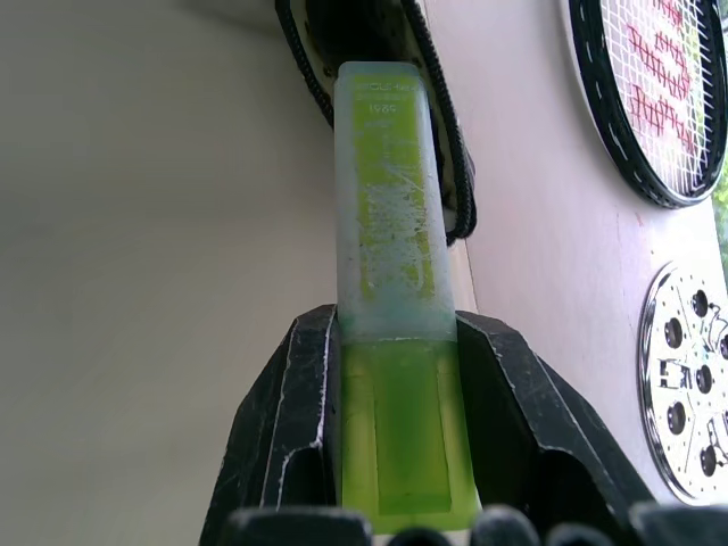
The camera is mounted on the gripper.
How far is the surface at 568,93 from where the picture was taken (m)? Just the number.
Answer:
0.324
For this image, determine the depth of the surface at 564,412. Give it in m. Just the number.
Answer:
0.062
Using depth, how far is the light-green highlighter at 385,228 from the surface at 364,324 (m)? Just the number.
Answer:
0.021
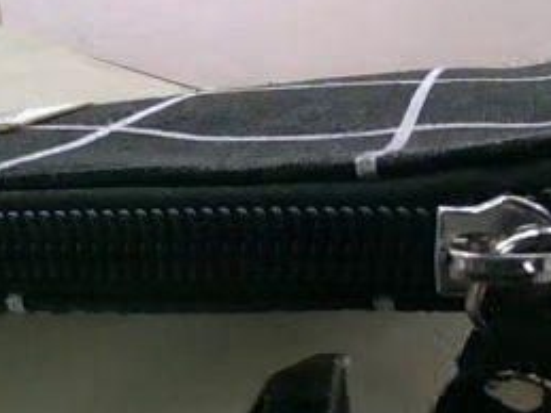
How far is the surface at 201,192 from where the picture was taken (m)? Just the number.
Answer:
0.087
For this image, determine the depth of the surface at 145,224. Give it in m. Just the number.
Answer:
0.085
Using depth, how far is the surface at 201,192 from the surface at 107,20 (m)? Just the number.
Answer:
0.189
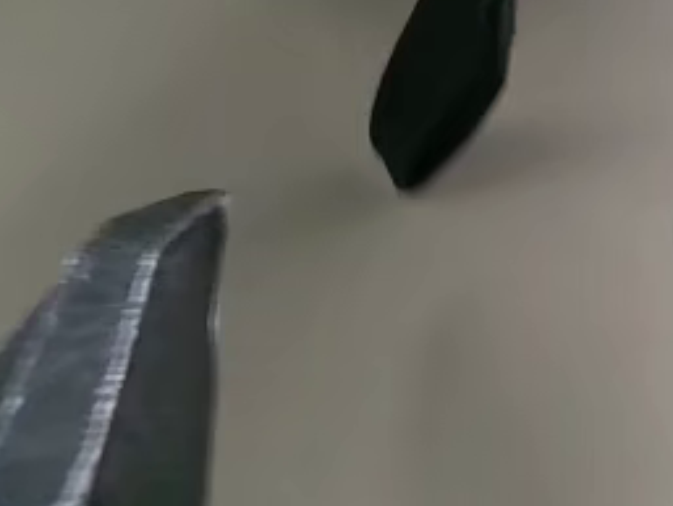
How far is the black pull strap at 451,58 from where the picture was taken (m)? Just the number.
Answer:
0.119
For this image, determine the depth of the surface at 373,171. Give it in m. Just the number.
Answer:
0.135
Using depth, how far is the black pull strap at 451,58 from the surface at 391,195 (m)? Just the number.
Answer:
0.021
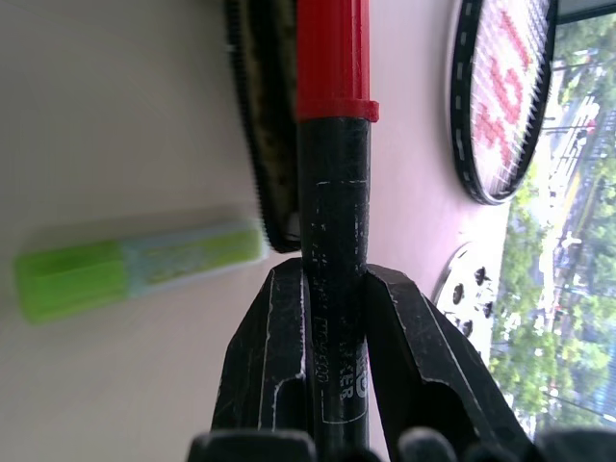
How far is the marker at 332,144 from where the picture was taken (m)? Just the number.
Answer:
0.086
For this image, determine the depth of the surface at 137,303. Give it in m. Just the number.
Answer:
0.152
Using depth, how far is the surface at 346,274 from the marker at 332,144 (m)? Just the number.
Answer:
0.030
